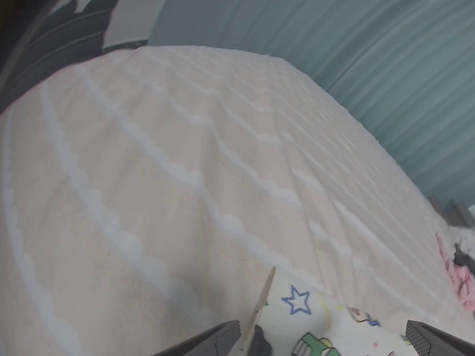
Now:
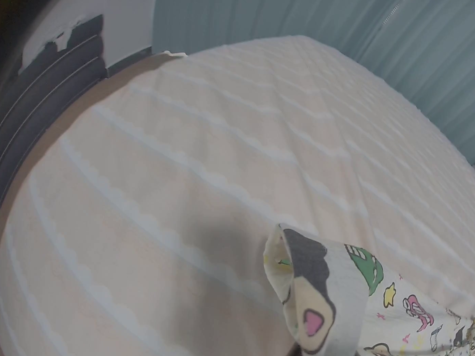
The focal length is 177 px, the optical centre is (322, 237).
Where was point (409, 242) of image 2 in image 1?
[335, 230]
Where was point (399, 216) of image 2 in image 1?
[326, 203]
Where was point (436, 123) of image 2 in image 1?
[393, 156]
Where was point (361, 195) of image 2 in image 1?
[280, 171]
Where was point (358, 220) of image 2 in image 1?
[269, 191]
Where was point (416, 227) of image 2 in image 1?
[347, 219]
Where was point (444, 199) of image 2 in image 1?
[388, 209]
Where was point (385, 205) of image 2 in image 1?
[310, 189]
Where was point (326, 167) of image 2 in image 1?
[248, 141]
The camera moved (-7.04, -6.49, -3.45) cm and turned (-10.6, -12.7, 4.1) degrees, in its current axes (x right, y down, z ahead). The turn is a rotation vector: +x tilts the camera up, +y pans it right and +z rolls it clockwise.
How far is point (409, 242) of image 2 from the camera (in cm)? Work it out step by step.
In image 1: (335, 230)
Lens distortion: too large to triangulate
Estimated depth ≈ 26.4 cm
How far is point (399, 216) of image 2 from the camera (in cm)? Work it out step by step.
In image 1: (326, 203)
Lens distortion: too large to triangulate
Estimated depth ≈ 27.8 cm
